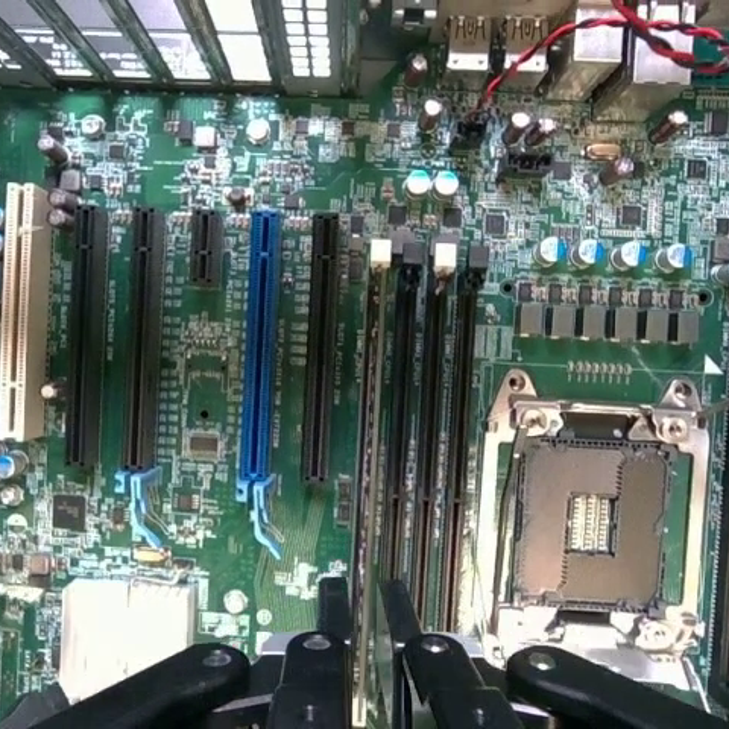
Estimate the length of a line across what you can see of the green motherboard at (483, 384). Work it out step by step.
Actual span ≈ 23.7 cm
Opposite edges: (46, 403), (725, 375)
Span in the image = sqrt((725 - 46)^2 + (403 - 375)^2) = 680 px
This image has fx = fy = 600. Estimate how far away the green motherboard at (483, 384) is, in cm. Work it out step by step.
Distance = focal length * actual span / span in the image = 600 * 23.7 / 680 = 20.9 cm
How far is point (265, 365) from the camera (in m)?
0.202
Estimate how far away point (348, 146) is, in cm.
20.7
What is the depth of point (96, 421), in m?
0.210
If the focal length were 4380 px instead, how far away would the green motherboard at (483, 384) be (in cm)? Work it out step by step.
Distance = focal length * actual span / span in the image = 4380 * 23.7 / 680 = 152.7 cm
